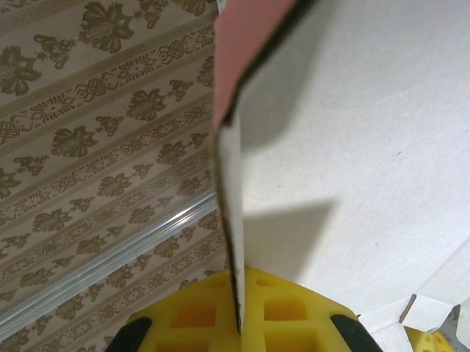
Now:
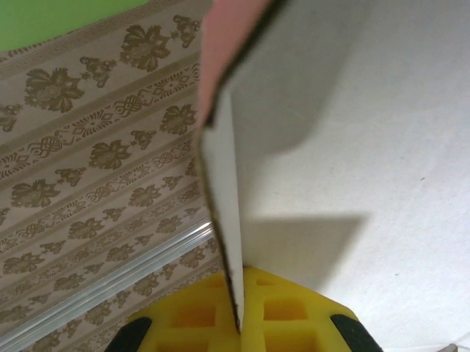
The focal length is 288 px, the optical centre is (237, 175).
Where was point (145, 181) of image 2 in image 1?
[113, 169]
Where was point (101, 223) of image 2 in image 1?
[69, 214]
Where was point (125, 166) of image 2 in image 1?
[91, 153]
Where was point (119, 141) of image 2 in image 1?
[83, 127]
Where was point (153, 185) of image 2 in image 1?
[122, 174]
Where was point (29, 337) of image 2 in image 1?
out of view
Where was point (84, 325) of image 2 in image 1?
[55, 320]
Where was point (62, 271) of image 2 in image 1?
[29, 266]
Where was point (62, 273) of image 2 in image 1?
[28, 268]
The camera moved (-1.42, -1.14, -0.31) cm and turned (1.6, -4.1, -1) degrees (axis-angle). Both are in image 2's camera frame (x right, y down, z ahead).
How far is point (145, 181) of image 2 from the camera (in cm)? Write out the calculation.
Same point in image 1: (113, 169)
Lens distortion: small
Corrected for the turn = (113, 169) rotated by (-1.6, 4.1, 1) degrees = (137, 175)
Parallax in x = 137 − 145 = -8 px, too small to triangulate
Depth by eye ≈ 58.1 cm
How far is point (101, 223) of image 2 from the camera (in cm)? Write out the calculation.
Same point in image 1: (69, 214)
Lens distortion: small
Corrected for the turn = (69, 214) rotated by (-1.6, 4.1, 1) degrees = (94, 218)
Parallax in x = 94 − 101 = -7 px, too small to triangulate
Depth by eye ≈ 60.0 cm
